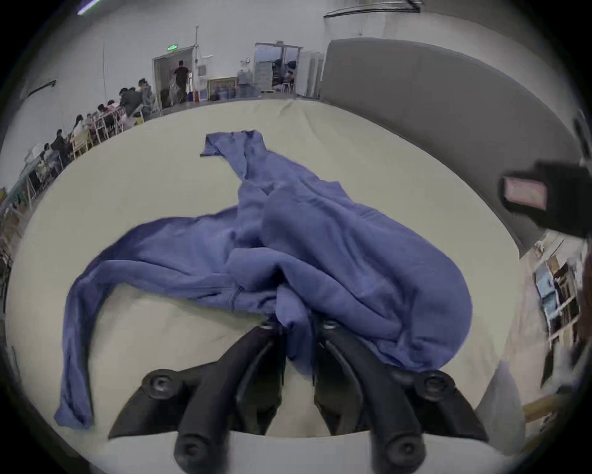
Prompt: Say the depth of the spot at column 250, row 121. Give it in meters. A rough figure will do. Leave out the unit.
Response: 0.48

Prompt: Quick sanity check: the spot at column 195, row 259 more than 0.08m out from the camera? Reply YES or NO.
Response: YES

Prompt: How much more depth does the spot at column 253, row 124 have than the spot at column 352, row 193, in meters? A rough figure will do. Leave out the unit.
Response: 0.19

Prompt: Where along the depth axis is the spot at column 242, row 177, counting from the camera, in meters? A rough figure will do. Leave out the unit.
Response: 0.24

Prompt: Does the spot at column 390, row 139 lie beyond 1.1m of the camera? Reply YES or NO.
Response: NO

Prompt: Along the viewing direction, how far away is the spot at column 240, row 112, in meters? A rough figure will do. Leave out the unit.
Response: 0.58

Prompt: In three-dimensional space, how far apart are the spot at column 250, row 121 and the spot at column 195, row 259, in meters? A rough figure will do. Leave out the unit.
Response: 0.52

